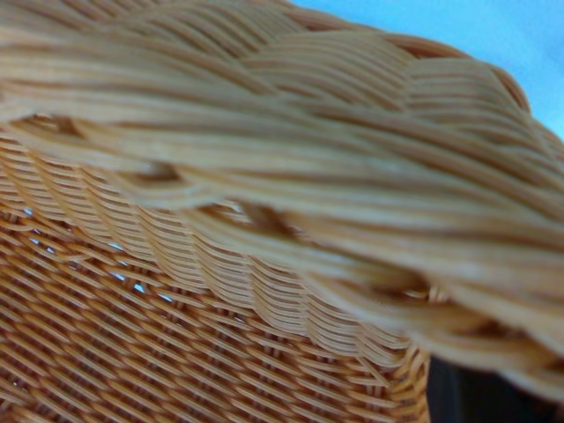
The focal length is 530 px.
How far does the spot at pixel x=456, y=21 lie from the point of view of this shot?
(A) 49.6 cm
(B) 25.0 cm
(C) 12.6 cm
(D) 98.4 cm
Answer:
B
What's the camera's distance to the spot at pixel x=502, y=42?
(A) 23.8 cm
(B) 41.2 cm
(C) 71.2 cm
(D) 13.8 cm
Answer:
A
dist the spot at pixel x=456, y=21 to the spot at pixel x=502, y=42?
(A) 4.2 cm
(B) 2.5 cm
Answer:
B
